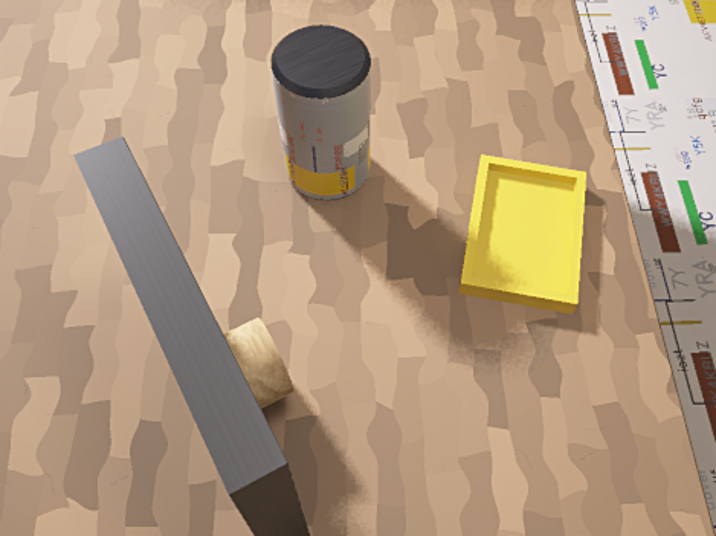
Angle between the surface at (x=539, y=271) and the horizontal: 0°
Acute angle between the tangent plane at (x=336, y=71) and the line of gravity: 90°
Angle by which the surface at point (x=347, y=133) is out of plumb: 0°
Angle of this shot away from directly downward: 30°
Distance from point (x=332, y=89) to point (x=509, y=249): 18 cm
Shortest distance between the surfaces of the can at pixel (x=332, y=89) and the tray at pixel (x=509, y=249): 8 cm
